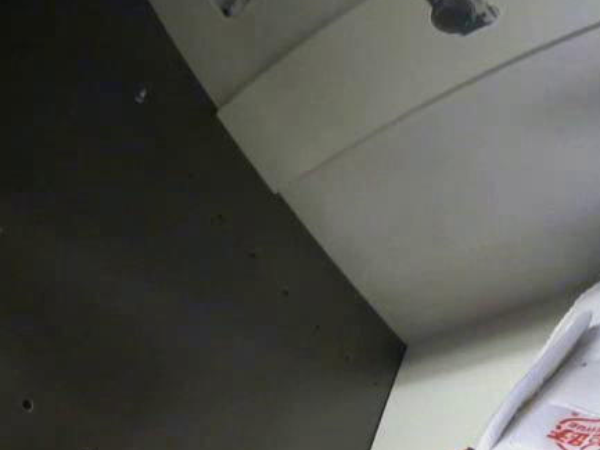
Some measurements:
Between the back panel @ x=586, y=179 and the shoe cabinet @ x=117, y=303, the distance is 9.5 inches.
The distance between the camera and the back panel @ x=586, y=179 comes out to 7.9 inches.
A string stretched from the spot at pixel x=469, y=128 to the spot at pixel x=344, y=424 would measure 7.9 inches.
The spot at pixel x=445, y=323 lies at a distance from the spot at pixel x=449, y=371 of about 1.7 inches.
The depth of the shoe cabinet @ x=117, y=303 is 7.5 inches.
